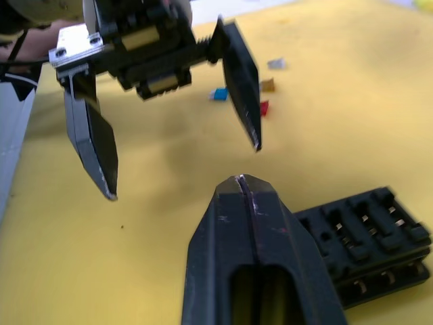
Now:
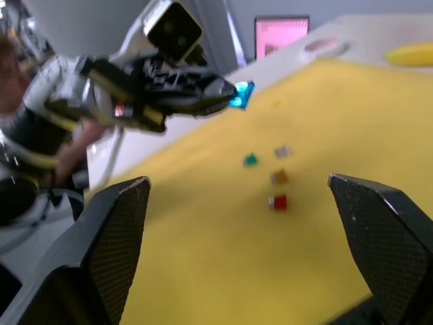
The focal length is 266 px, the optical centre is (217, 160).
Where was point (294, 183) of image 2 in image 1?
[281, 93]
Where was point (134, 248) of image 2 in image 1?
on the gripper
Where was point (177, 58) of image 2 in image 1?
out of view
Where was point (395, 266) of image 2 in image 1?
on the gripper
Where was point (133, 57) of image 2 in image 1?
out of view
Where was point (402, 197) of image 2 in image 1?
on the gripper
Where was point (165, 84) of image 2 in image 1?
out of view
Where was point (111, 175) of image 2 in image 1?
hidden
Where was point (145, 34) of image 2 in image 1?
out of view
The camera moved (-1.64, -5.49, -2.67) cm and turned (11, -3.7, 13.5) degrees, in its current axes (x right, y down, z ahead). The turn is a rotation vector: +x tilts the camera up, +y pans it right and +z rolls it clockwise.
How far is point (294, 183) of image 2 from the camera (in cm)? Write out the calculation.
Match in image 1: (281, 93)
Lens distortion: small
Without the rotation = (281, 93) rotated by (-11, 3.7, -13.5) degrees = (286, 130)
Parallax in y = 130 - 183 = -53 px
Pixels from centre = 130 - 160 = -30 px
Depth = (focal length * move down - pixels from centre * move ahead) / parallax = (266 * (-5.49) - (-30) * (-2.67)) / (-53) = (-1460.34 - 80.1) / (-53) = -1540.44 / (-53) = 29.1 cm
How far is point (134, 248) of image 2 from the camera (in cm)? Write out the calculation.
Match in image 1: it moves with the camera, so can't triangulate
Depth ≈ 8.2 cm
